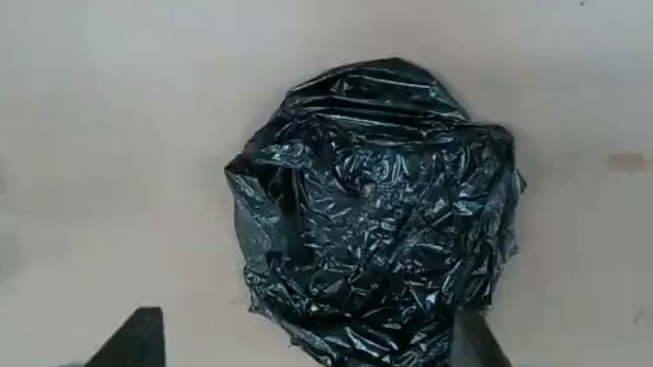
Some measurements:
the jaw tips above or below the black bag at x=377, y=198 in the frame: Below.
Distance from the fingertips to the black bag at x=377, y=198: 43cm.
